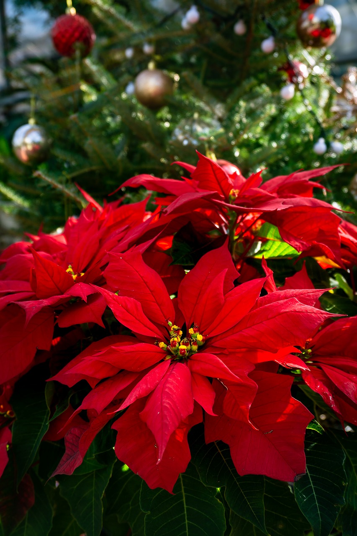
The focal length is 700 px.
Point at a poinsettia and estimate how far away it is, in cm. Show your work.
Position in the image: (193, 365)
Opposite edges: (54, 378), (328, 315)
Span in pixels = √((328 - 54)² + (378 - 315)²) = 281 px
Real span ≈ 22.4 cm
Depth = focal length × real span / span in pixels = 700 × 22.4 / 281 = 55.8 cm
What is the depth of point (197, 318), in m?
0.605
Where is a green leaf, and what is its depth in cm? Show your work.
Position in the image: (28, 422)
Opposite edges: (17, 484), (32, 374)
Span in pixels = √((32 - 17)² + (484 - 374)²) = 111 px
Real span ≈ 10.1 cm
Depth = focal length × real span / span in pixels = 700 × 10.1 / 111 = 63.7 cm
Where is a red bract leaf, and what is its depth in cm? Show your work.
Position in the image: (272, 326)
Opposite edges: (210, 344), (329, 313)
Span in pixels = √((329 - 210)² + (344 - 313)²) = 123 px
Real span ≈ 9.6 cm
Depth = focal length × real span / span in pixels = 700 × 9.6 / 123 = 54.6 cm
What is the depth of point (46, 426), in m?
0.638
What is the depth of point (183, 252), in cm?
65.7
